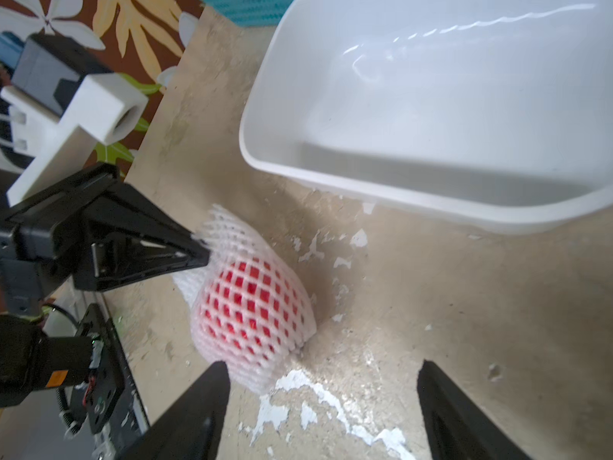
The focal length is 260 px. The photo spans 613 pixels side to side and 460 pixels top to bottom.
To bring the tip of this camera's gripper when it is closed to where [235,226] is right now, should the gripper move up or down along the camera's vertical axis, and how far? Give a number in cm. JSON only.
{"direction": "up", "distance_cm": 5.3}

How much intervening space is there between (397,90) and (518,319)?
0.582 ft

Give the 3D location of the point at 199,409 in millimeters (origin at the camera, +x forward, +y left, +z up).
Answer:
(76, 30, -48)

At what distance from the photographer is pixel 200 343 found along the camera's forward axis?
0.18m

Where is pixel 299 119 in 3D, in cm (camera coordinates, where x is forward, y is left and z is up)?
(26.0, 0.6, 10.4)

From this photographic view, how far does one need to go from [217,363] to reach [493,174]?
6.94 inches

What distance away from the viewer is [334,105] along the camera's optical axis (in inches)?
9.90

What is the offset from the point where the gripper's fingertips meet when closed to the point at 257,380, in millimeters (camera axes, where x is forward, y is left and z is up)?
(72, 37, -39)

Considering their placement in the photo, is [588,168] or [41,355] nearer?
[588,168]

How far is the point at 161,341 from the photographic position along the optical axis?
33.3cm

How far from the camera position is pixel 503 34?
16.9cm

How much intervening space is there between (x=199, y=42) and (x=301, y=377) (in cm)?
59.3

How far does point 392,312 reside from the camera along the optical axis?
0.568 ft

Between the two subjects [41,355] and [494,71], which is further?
[41,355]

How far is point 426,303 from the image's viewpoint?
162 millimetres

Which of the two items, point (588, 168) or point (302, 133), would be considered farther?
point (302, 133)

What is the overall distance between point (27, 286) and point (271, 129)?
0.19 m

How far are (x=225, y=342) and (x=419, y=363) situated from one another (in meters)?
0.12

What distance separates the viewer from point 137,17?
54.6 cm

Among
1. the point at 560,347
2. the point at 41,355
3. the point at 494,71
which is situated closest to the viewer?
the point at 560,347

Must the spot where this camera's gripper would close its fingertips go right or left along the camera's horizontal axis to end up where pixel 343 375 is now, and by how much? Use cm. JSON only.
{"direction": "right", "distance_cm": 2.0}

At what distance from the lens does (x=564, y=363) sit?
118 millimetres

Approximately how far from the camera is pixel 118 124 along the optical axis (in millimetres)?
162

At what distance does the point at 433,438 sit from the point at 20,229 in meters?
0.21

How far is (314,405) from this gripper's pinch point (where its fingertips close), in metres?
0.12

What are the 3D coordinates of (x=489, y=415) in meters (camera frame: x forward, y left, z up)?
(0.130, -0.096, -0.091)

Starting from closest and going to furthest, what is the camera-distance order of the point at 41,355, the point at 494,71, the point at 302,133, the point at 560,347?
the point at 560,347 < the point at 494,71 < the point at 302,133 < the point at 41,355
